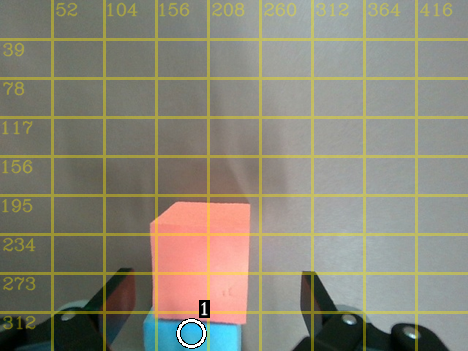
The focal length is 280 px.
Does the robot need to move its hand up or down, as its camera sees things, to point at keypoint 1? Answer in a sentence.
In the camera picture, the vertical way to aim at keypoint 1 is down.
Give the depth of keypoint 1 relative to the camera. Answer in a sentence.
The picture puts keypoint 1 at a depth of 0.172 m.
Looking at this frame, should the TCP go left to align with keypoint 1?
yep
